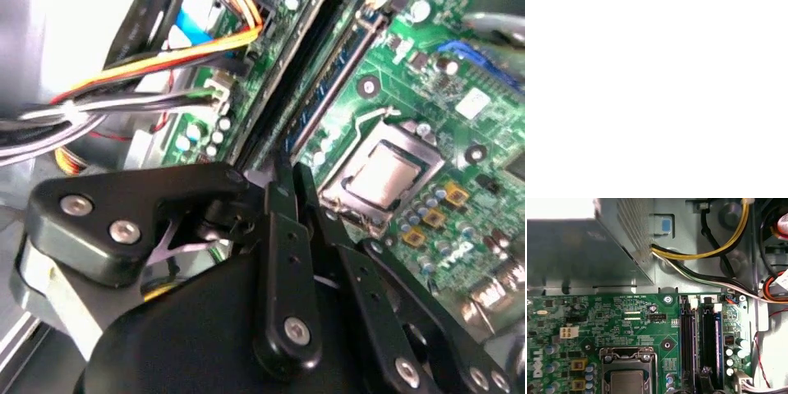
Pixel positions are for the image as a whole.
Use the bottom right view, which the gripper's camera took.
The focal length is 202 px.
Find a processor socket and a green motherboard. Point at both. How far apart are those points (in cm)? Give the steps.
Processor socket: pixel (626, 382), depth ≈ 18.4 cm
Green motherboard: pixel (624, 320), depth ≈ 19.2 cm
Offset across the image ≈ 5.7 cm
Depth offset = 19.2 - 18.4 = 0.8 cm
Straight-line distance = sqrt(offset across the image^2 + depth offset^2) = sqrt(5.7^2 + 0.8^2) = 5.8 cm
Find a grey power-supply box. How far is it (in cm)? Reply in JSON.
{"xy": [574, 243], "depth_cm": 7.3}
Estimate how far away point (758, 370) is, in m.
0.206
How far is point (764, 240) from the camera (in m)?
0.196
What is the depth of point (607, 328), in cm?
19.1
